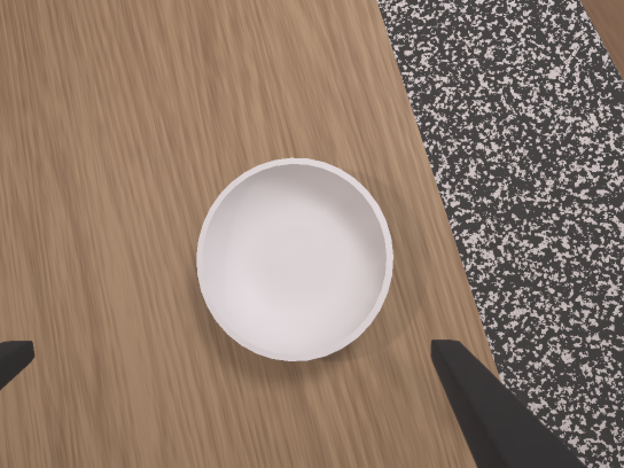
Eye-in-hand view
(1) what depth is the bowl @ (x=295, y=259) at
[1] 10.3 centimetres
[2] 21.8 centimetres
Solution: 2
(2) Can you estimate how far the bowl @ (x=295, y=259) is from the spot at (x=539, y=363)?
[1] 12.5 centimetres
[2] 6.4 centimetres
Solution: 1
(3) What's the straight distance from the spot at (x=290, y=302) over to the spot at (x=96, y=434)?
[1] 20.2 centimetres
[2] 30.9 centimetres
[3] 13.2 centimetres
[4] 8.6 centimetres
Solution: 3
